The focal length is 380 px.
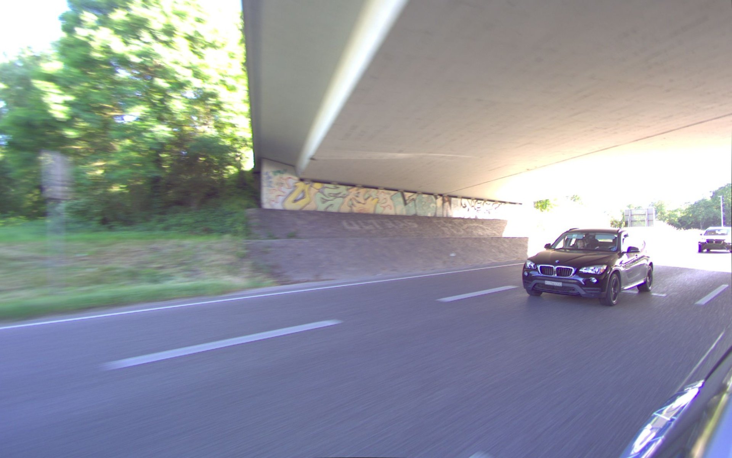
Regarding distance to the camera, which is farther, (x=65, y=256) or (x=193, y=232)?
(x=193, y=232)

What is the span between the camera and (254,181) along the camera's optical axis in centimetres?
2505

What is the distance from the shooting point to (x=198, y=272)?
1192 centimetres

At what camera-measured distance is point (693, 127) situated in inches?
594

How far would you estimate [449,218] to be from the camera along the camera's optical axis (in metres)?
31.3

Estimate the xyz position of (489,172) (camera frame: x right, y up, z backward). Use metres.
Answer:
(8.21, 3.20, -24.27)

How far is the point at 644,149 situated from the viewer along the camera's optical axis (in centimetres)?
1889

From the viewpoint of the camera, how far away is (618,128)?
49.1 ft

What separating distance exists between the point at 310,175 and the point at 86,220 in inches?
465

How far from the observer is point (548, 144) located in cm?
1720

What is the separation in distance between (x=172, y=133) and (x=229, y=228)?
5105mm

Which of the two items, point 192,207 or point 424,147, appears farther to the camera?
point 192,207

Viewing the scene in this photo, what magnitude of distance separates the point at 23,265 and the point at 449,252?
17.4 metres

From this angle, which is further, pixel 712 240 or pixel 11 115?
pixel 712 240

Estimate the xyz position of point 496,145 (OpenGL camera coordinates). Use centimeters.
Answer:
(620, 347, -1732)

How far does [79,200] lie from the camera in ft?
52.5

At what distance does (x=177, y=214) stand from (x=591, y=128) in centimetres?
1840

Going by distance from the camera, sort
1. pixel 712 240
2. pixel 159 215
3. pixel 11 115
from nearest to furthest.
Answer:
pixel 11 115, pixel 159 215, pixel 712 240

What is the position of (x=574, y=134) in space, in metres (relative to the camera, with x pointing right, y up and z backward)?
(8.89, 3.60, -15.74)

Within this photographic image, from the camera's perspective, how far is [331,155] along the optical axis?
1848cm

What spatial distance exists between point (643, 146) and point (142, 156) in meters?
22.8

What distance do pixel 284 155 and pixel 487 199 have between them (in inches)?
920

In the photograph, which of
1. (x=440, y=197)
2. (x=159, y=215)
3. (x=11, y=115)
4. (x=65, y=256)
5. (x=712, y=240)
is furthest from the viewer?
(x=440, y=197)
